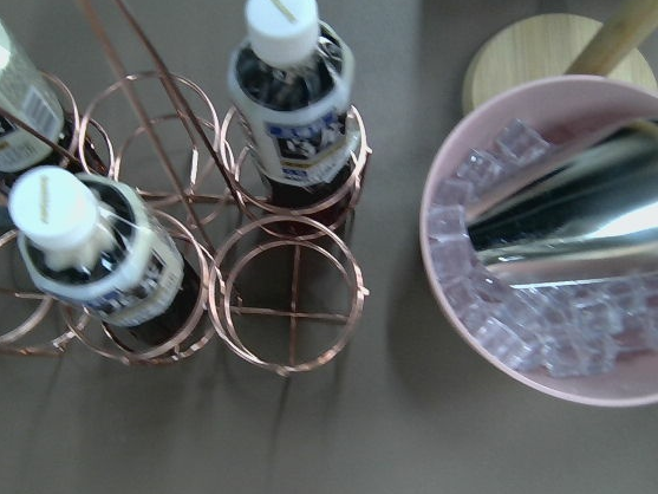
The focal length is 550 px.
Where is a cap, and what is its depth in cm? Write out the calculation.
Location: (281, 12)
Edges: (247, 26), (319, 26)
Size in pixels = 319 − 247 = 72 px
True size ≈ 3.3 cm
Distance from the camera = focal length × true size ÷ size in pixels = 550 × 3.3 ÷ 72 = 25.2 cm
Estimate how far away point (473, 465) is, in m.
0.387
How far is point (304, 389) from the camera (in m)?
0.405
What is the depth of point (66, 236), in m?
0.245
